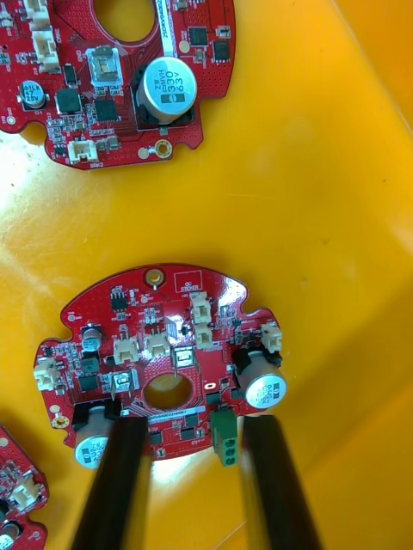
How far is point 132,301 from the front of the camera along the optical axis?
0.384 feet

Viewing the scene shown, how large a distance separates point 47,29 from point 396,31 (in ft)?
0.365

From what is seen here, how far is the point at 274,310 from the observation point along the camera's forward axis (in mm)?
142

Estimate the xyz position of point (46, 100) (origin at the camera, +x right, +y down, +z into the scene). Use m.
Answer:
(-0.045, -0.049, 0.099)

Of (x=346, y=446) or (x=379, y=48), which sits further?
(x=346, y=446)

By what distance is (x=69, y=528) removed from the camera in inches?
5.77

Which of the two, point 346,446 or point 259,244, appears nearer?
point 259,244

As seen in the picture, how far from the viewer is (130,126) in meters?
0.108

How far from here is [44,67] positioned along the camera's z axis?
0.315 feet

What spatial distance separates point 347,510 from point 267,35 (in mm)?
198

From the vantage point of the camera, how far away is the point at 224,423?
0.134 metres

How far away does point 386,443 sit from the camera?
0.510 ft

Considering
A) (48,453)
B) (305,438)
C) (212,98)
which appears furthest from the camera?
(305,438)

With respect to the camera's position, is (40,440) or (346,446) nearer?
(40,440)

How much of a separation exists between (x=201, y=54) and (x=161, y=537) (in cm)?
20.4

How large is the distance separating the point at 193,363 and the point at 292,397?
57 millimetres

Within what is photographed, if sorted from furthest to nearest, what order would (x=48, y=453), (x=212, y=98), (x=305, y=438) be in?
(x=305, y=438) > (x=48, y=453) > (x=212, y=98)

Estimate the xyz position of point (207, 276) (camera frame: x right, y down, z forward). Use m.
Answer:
(0.003, 0.003, 0.119)

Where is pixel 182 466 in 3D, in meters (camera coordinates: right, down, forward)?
(-0.007, 0.090, 0.150)

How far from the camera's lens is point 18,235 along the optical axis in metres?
0.116

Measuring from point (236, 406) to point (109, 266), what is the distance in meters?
0.076

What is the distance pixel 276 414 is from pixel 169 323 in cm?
7.3

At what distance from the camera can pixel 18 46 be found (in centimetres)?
9.5
